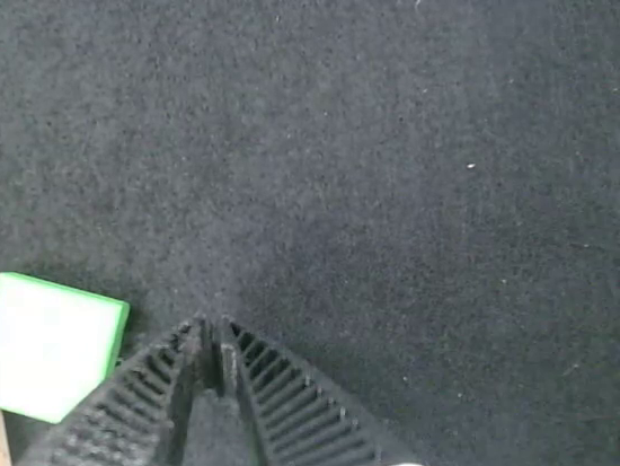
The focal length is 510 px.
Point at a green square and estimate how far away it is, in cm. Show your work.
Position in the image: (46, 344)
Edges: (30, 416), (65, 286)
Apparent size = sqrt((65 - 30)**2 + (416 - 286)**2) = 135 px
Real size ~ 3.6 cm
Distance from the camera = focal length * real size / apparent size = 510 * 3.6 / 135 = 13.6 cm
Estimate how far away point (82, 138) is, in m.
0.146
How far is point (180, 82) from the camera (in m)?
0.144
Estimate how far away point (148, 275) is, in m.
0.144
